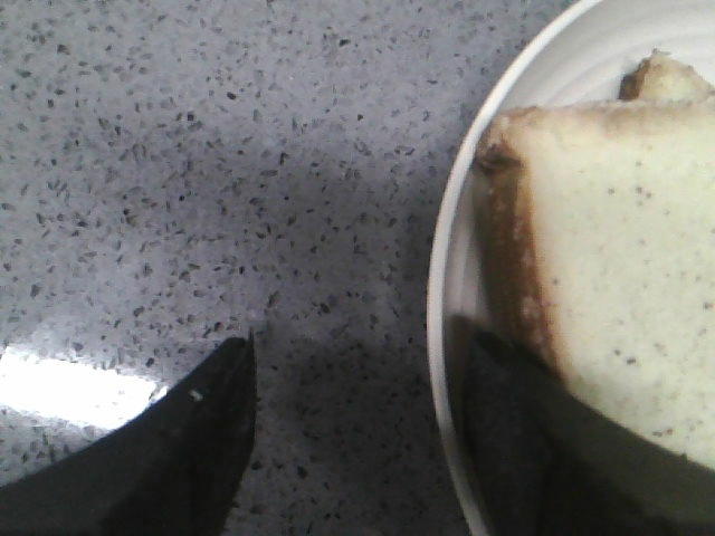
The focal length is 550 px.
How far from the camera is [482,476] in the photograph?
0.106 meters

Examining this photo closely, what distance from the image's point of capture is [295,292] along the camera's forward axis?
0.139 meters

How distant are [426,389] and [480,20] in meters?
0.105

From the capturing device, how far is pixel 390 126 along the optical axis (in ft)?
0.490

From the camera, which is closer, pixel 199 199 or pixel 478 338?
pixel 478 338

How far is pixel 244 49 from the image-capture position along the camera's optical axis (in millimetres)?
146

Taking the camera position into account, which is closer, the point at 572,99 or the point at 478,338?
the point at 478,338

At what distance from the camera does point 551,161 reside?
0.109 metres

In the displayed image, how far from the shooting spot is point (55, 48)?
0.139 metres

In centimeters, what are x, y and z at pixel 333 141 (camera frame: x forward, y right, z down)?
(14.6, -0.7, -2.7)

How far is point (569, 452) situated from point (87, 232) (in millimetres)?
115

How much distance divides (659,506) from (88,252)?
0.125 meters

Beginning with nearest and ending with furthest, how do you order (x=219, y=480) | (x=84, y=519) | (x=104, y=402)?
1. (x=84, y=519)
2. (x=219, y=480)
3. (x=104, y=402)

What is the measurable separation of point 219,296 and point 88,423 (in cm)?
4.1

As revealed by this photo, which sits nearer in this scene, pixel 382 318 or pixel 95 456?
pixel 95 456

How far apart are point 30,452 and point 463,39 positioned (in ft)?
0.497

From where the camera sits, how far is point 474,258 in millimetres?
137

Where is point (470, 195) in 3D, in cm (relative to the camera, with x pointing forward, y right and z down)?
(12.5, 2.6, -1.1)

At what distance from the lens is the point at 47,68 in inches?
5.42

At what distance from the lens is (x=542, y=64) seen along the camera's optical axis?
133mm

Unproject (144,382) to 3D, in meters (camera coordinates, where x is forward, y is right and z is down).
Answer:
(0.131, -0.051, 0.033)

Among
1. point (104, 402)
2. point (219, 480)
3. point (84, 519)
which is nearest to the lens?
point (84, 519)

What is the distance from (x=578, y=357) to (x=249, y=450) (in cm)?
6.7
